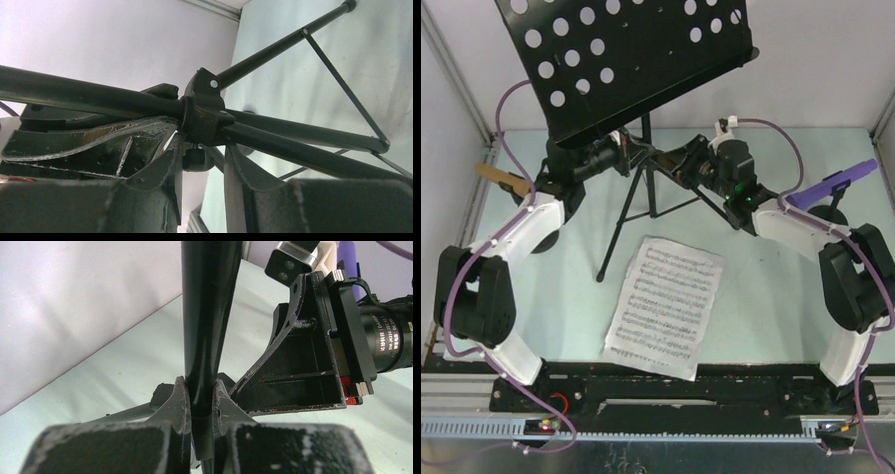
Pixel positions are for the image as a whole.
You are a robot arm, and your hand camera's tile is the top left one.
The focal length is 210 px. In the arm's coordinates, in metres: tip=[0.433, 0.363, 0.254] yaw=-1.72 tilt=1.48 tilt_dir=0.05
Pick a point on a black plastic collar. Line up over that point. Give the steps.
Black plastic collar: at (202, 104)
Where the gripper would land: (206, 140)
Error right in the image ≈ 0.012 m
Error up in the image ≈ 0.021 m
Image right, in the arm's axes = (cos(yaw), sin(yaw)) = (cos(-1.72), sin(-1.72)) = (-0.149, -0.989)
Image up, in the arm's axes = (-sin(yaw), cos(yaw)) = (0.989, -0.149)
Move = error right × image right + error up × image up = 0.012 × (-0.149, -0.989) + 0.021 × (0.989, -0.149) = (0.019, -0.015) m
Goal = tip + move = (0.433, 0.363) + (0.019, -0.015) = (0.452, 0.348) m
Distance to move = √(0.019² + (-0.015)²) = 0.024 m
Lined up already (within 0.02 m)? 0.024 ≥ 0.02, so no
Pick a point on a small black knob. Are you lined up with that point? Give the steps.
Small black knob: at (194, 157)
Where the gripper would land: (206, 140)
Error right in the image ≈ 0.001 m
Error up in the image ≈ -0.014 m
Image right, in the arm's axes = (cos(yaw), sin(yaw)) = (cos(-1.72), sin(-1.72)) = (-0.149, -0.989)
Image up, in the arm's axes = (-sin(yaw), cos(yaw)) = (0.989, -0.149)
Move = error right × image right + error up × image up = 0.001 × (-0.149, -0.989) + (-0.014) × (0.989, -0.149) = (-0.014, 0.001) m
Goal = tip + move = (0.433, 0.363) + (-0.014, 0.001) = (0.419, 0.364) m
Distance to move = √((-0.014)² + 0.001²) = 0.014 m
Lined up (within 0.02 m)? 0.014 < 0.02, so yes
